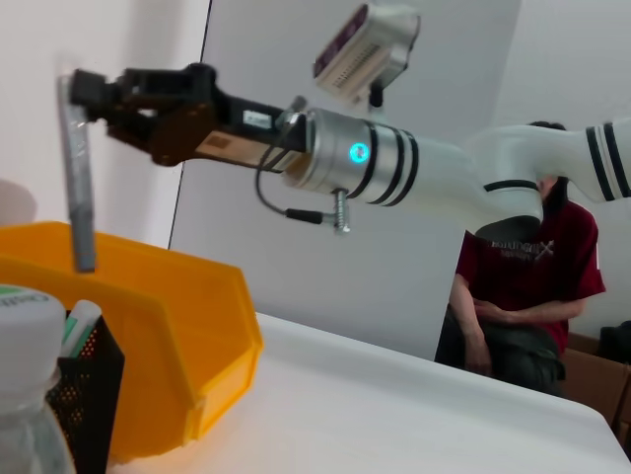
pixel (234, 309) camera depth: 0.50 m.
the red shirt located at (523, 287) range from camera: 2.13 m.
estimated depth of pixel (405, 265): 0.82 m.
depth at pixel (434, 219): 0.81 m.
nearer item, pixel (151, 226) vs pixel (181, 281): Pixel (181, 281).
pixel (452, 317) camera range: 2.05 m.
